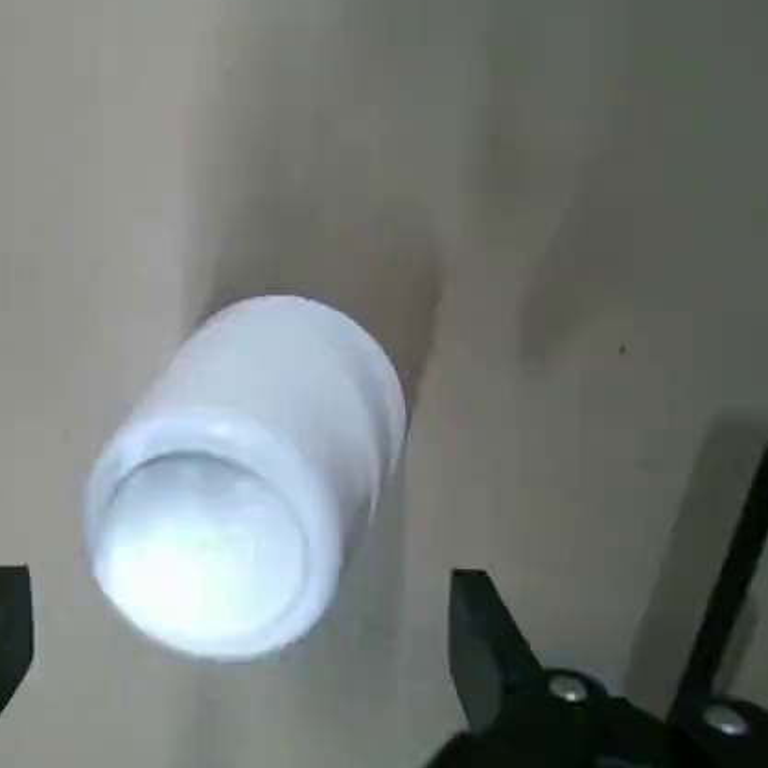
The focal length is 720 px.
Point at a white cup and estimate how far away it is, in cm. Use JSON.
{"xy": [245, 472], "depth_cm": 13.5}
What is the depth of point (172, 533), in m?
0.142
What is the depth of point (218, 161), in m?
0.208
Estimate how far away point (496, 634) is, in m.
0.113
